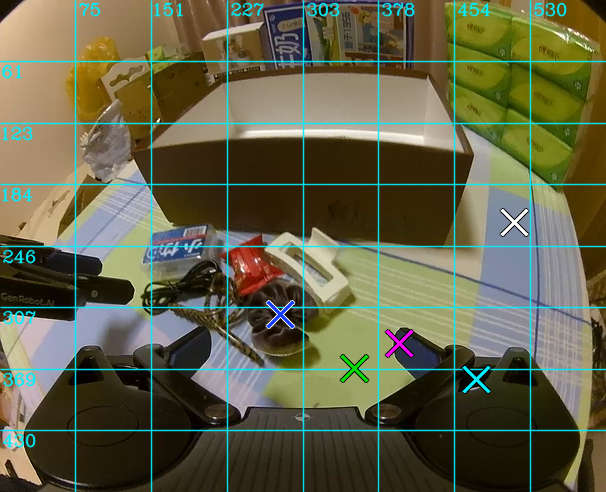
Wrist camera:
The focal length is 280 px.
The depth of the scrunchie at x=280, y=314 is 22.1 cm.
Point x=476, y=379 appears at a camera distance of 7.7 cm.
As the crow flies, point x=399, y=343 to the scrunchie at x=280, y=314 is 11.5 cm.
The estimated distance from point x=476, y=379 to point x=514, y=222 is 30.9 cm.
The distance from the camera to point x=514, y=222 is 28.3 cm.
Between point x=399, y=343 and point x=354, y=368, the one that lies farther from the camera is point x=354, y=368.
